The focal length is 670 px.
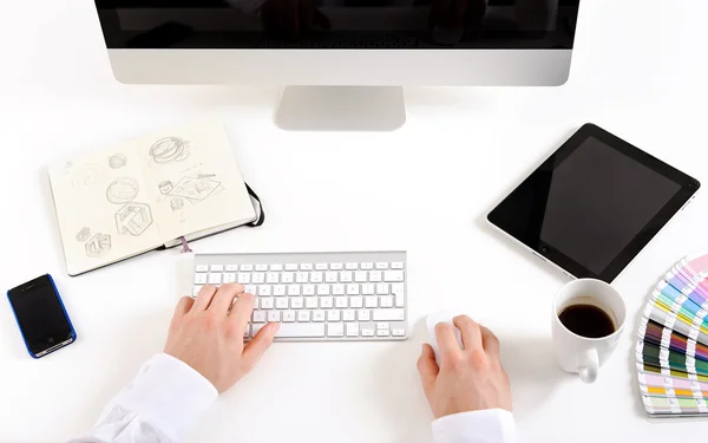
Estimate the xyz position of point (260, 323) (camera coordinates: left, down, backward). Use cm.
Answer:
(11, 12, -82)

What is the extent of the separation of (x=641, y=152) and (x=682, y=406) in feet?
1.16

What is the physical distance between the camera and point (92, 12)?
3.78 feet

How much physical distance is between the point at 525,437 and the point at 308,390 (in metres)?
0.24

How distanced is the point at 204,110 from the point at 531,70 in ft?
1.60

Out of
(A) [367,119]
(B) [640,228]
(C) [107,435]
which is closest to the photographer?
(C) [107,435]

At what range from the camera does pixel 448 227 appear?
35.3 inches

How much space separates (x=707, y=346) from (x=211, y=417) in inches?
22.3

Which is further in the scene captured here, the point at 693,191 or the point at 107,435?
the point at 693,191

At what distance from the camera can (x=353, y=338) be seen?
807 millimetres

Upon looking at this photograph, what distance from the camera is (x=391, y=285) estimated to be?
84 centimetres

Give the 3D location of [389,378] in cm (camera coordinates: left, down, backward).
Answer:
(-4, 18, -78)

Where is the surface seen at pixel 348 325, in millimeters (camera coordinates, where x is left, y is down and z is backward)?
(6, 125, -814)

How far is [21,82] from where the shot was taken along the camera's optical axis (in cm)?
107

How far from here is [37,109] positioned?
1040mm

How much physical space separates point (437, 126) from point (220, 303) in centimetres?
42

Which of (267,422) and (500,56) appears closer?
(267,422)

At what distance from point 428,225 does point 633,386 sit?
313mm

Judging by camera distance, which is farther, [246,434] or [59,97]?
[59,97]

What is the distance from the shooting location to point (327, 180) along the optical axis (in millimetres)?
956

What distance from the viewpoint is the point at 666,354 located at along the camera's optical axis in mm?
767

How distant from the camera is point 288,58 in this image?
908 millimetres

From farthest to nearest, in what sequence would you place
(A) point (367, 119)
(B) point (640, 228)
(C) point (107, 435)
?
(A) point (367, 119)
(B) point (640, 228)
(C) point (107, 435)
